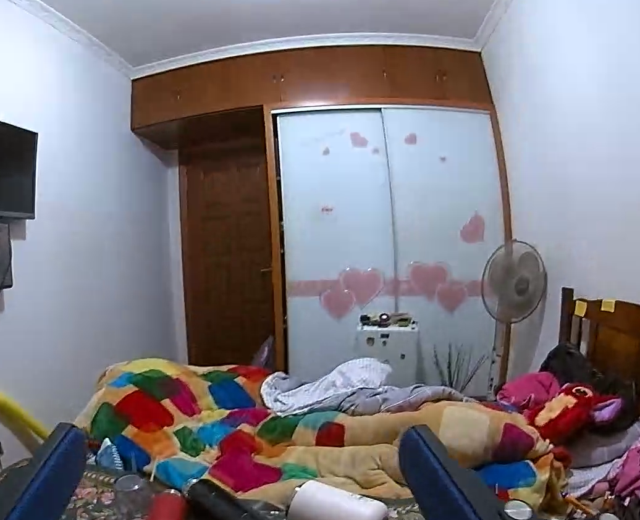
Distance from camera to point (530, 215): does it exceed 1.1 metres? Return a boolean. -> True
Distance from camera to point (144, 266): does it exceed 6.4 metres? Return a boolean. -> False
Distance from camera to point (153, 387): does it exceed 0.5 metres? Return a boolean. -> True
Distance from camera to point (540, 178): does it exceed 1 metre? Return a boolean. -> True
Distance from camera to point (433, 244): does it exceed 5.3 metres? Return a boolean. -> False
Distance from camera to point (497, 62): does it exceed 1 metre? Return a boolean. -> True
